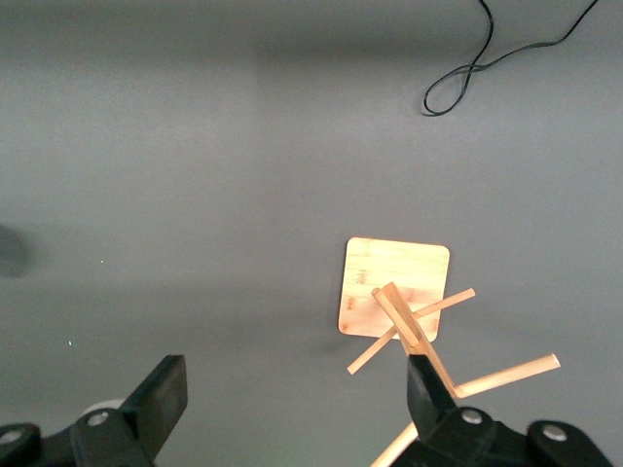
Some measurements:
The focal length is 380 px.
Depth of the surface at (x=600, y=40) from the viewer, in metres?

0.538 metres

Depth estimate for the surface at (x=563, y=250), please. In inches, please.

23.1 inches

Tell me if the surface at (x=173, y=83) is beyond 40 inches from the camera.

no

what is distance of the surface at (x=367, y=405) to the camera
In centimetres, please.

64.2 centimetres

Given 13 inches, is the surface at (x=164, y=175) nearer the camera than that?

no

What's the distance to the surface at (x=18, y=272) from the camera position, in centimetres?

62.8 centimetres

